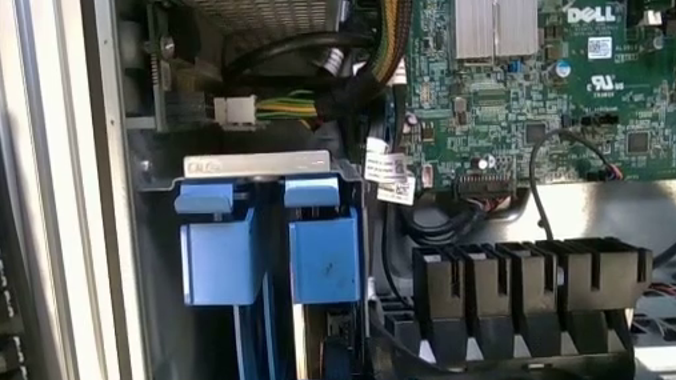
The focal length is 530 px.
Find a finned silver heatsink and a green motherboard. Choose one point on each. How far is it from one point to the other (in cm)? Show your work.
Finned silver heatsink: pixel (494, 3), depth ~ 27.7 cm
Green motherboard: pixel (651, 92), depth ~ 29.1 cm
Gap across the image ~ 10.4 cm
Depth gap = 29.1 - 27.7 = 1.4 cm
Total distance = sqrt(gap across the image**2 + depth gap**2) = sqrt(10.4**2 + 1.4**2) = 10.5 cm
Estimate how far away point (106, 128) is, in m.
0.147
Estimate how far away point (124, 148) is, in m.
0.148
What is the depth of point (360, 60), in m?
0.291
